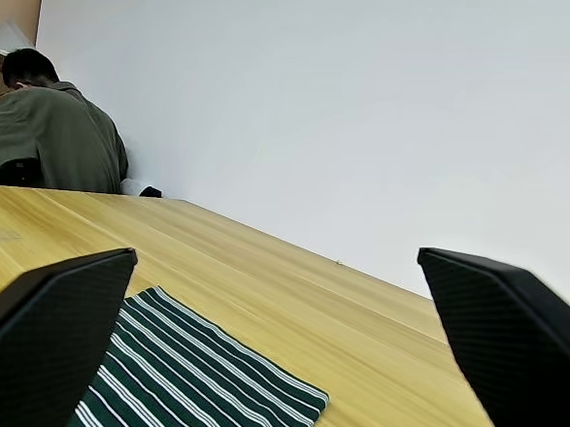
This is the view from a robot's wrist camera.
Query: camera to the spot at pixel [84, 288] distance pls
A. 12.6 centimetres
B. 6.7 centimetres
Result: B
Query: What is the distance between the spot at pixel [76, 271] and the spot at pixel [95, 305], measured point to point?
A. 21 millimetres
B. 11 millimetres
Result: B
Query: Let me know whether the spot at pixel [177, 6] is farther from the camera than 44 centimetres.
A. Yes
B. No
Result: A
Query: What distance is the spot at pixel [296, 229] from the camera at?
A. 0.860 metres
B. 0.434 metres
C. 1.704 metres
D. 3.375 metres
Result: A
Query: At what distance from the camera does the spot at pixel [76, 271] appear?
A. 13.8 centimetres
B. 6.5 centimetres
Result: B
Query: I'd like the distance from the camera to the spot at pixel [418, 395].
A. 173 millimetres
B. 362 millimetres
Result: B
